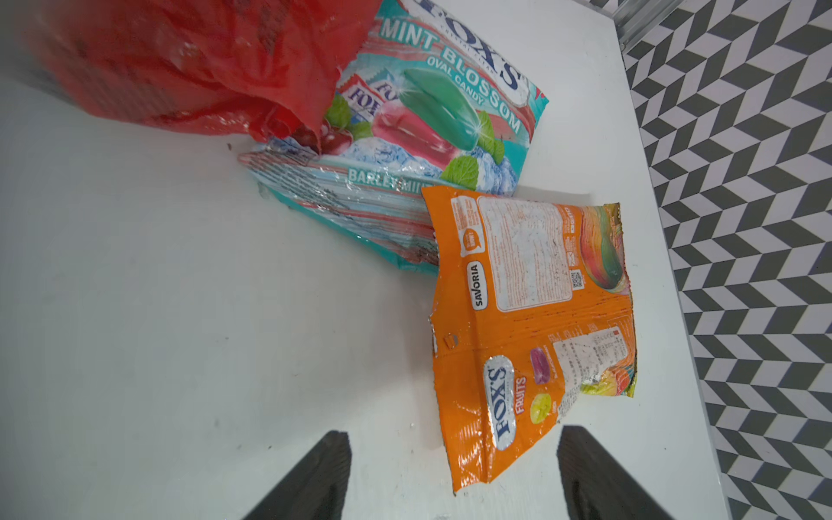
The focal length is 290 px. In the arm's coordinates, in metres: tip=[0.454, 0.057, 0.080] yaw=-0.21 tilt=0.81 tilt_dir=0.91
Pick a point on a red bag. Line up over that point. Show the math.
Red bag: pixel (212, 67)
Going straight down, the gripper lands at: (385, 404)
Gap right in the image ≈ -0.081 m
Gap up in the image ≈ 0.110 m
Image right, in the arm's axes = (cos(yaw), sin(yaw)) = (cos(-0.21), sin(-0.21)) = (0.978, -0.208)
Image up, in the arm's axes = (-sin(yaw), cos(yaw)) = (0.208, 0.978)
Move = gap right × image right + gap up × image up = -0.081 × (0.978, -0.208) + 0.110 × (0.208, 0.978) = (-0.056, 0.124) m
New position = tip + move = (0.454, 0.057) + (-0.056, 0.124) = (0.398, 0.181) m
Distance to move = √((-0.056)² + 0.124²) = 0.136 m
Lined up already (within 0.02 m)? 0.136 ≥ 0.02, so no
